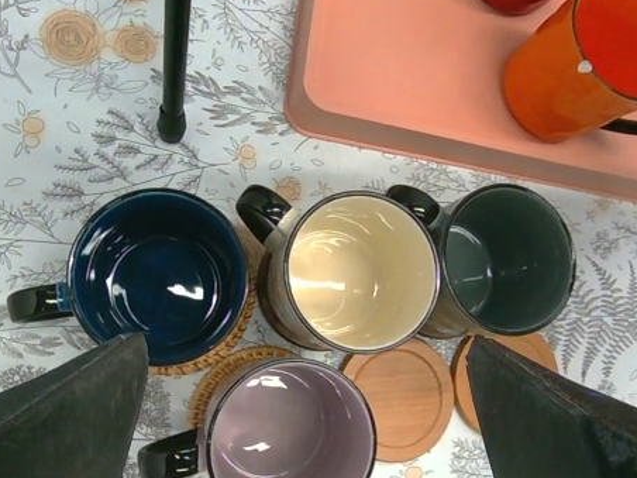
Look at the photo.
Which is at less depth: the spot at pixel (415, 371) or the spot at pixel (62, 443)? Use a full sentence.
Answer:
For the spot at pixel (415, 371) versus the spot at pixel (62, 443), closer to the camera is the spot at pixel (62, 443).
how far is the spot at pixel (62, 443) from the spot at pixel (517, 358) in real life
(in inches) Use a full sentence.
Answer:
As the crow flies, the spot at pixel (517, 358) to the spot at pixel (62, 443) is 3.8 inches.
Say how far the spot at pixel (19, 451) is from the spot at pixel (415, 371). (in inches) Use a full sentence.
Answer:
A straight line from the spot at pixel (19, 451) to the spot at pixel (415, 371) would be 13.1 inches long.
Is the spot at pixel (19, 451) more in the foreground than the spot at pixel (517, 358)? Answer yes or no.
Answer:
Yes.
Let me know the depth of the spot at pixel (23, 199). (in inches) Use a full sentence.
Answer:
The estimated depth of the spot at pixel (23, 199) from the camera is 13.8 inches.
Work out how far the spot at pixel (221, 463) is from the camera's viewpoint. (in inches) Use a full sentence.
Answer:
Along the camera's viewing axis, the spot at pixel (221, 463) is 12.8 inches out.
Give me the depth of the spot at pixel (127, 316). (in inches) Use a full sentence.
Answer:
The camera depth at the spot at pixel (127, 316) is 13.3 inches.
